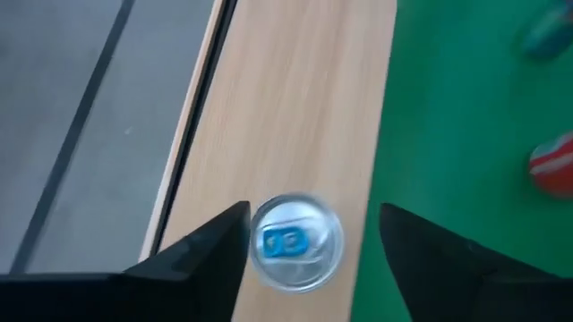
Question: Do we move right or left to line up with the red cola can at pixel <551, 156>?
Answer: Easy: right.

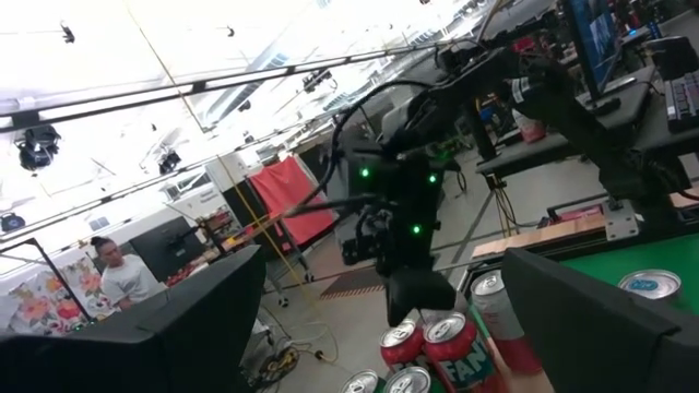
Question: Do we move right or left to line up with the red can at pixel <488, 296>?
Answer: Easy: right.

